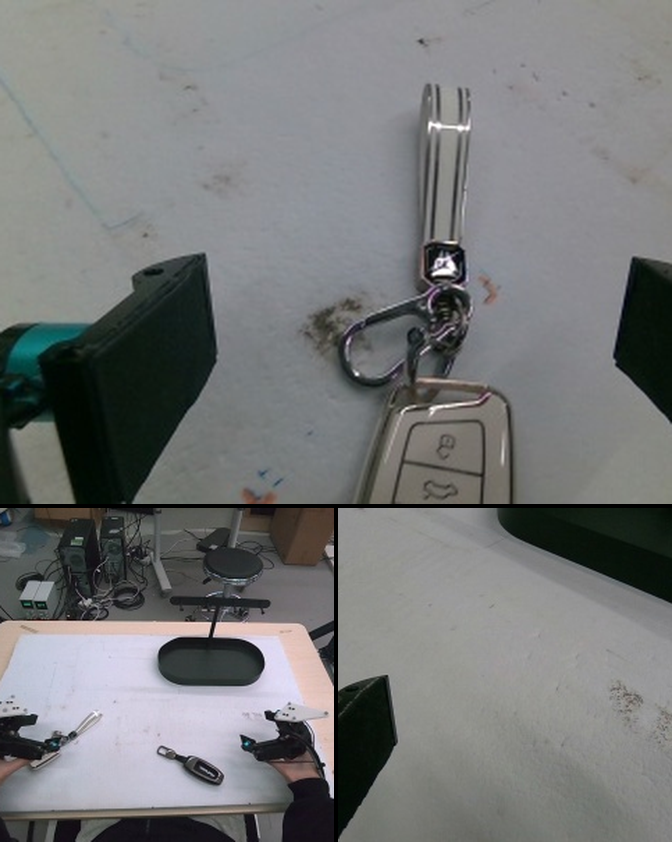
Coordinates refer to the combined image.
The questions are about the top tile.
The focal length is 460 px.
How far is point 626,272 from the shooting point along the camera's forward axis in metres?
0.167

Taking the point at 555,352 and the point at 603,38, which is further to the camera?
the point at 603,38

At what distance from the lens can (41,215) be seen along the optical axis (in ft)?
0.567

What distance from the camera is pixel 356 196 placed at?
180 millimetres

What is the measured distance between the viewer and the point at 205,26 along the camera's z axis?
0.229 m

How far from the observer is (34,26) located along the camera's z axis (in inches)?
8.81

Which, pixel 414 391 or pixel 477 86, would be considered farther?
pixel 477 86

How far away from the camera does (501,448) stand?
0.130 meters

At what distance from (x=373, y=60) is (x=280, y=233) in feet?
0.352

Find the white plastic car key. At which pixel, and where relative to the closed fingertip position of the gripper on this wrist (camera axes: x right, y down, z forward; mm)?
[438,441], offset (12, 48, 18)

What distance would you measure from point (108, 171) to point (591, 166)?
20.1 cm

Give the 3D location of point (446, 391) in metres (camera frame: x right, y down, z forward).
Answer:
(0.034, 0.043, 0.138)

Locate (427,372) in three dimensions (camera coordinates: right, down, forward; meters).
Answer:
(0.030, 0.039, 0.147)

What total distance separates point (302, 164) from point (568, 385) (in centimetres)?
12.8

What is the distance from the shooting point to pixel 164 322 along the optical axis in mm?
81

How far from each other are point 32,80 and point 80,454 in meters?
0.199

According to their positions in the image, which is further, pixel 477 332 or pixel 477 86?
pixel 477 86

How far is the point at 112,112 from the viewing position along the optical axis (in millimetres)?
199
